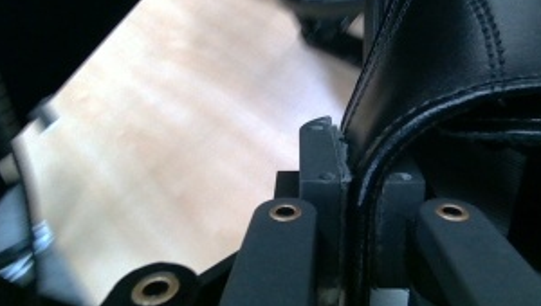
Input: What is the depth value of the shoe located at (507, 49) in cm? Just the number.
Output: 7.5
Input: Give the depth of point (372, 180) relative to the camera. Answer in cm. Just the number.
Output: 8.1
Input: Ranking point (155, 128) and point (325, 54) by distance from the camera, which comes out farther?
Output: point (155, 128)
Input: How far is the shoe located at (507, 49) away from point (249, 175) in cm? Just the number.
Output: 30.0
Input: What distance is there between the table located at (175, 139) and point (325, 54) in cm? Just the number.
Output: 17.6
Input: Say how much deeper point (159, 108) sits than point (206, 198). Answer in cm. Just the number.
Output: 6.7
Input: Tell me if the table located at (175, 139) is beyond 20 centimetres from the camera. Write 1 for yes and 0 for no.
Output: 1
Input: Estimate the camera's range to point (249, 175). Answer in cm. Just the number.
Output: 36.4
